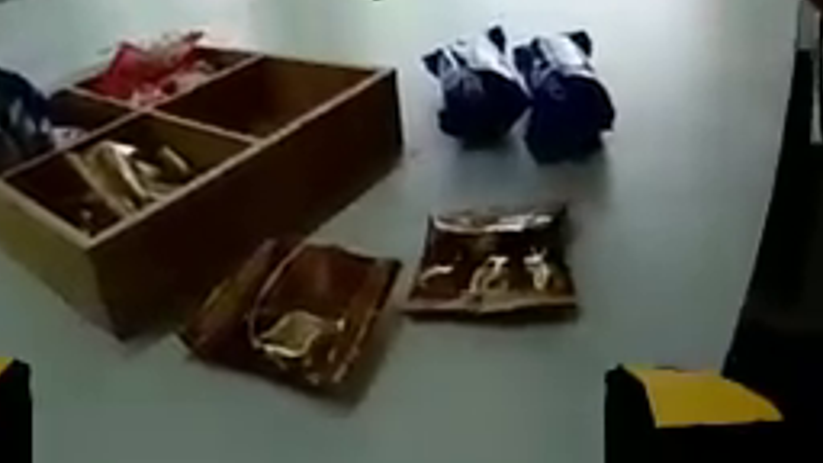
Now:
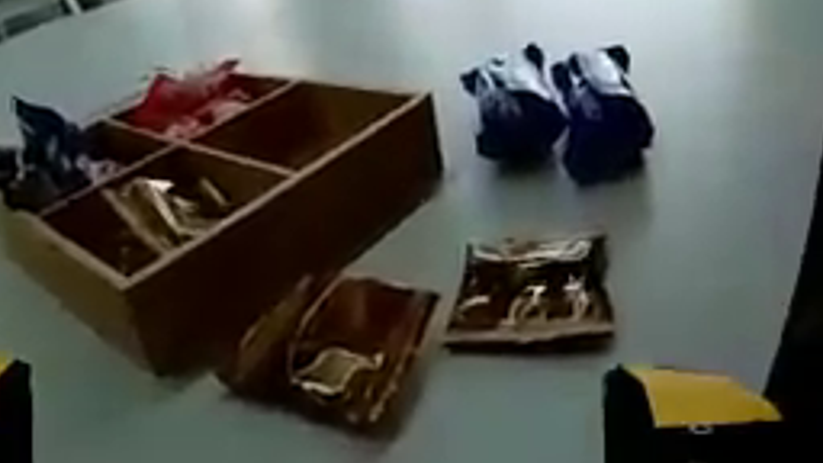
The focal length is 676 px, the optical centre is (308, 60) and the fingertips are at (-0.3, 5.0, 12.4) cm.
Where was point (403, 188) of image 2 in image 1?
[365, 160]
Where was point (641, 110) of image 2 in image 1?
[603, 93]
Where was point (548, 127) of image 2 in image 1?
[510, 106]
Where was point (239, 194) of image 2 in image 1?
[202, 160]
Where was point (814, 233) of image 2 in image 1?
[772, 217]
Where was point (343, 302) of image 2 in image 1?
[305, 267]
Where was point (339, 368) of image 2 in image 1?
[301, 331]
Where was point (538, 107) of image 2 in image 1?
[501, 87]
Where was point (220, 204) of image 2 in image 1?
[182, 169]
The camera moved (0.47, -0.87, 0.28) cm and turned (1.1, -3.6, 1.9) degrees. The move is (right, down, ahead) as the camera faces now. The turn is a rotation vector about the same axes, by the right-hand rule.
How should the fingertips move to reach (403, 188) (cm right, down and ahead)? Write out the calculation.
Match in image 1: (365, 160)
Lens distortion: too large to triangulate
Depth ≈ 35.7 cm
Right of the camera ≈ 5.1 cm
Down from the camera ≈ 6.9 cm
From the fingertips = (right, down, depth) − fingertips = (5.1, 6.9, 35.7) − (-0.3, 5.0, 12.4) = (5.4, 1.9, 23.3) cm
Between the fingers? no
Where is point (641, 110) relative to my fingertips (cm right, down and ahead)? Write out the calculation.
Match in image 1: (603, 93)
Lens distortion: too large to triangulate
Depth ≈ 31.4 cm
Right of the camera ≈ 16.9 cm
Down from the camera ≈ 2.6 cm
From the fingertips = (right, down, depth) − fingertips = (16.9, 2.6, 31.4) − (-0.3, 5.0, 12.4) = (17.2, -2.4, 19.0) cm
Between the fingers? no
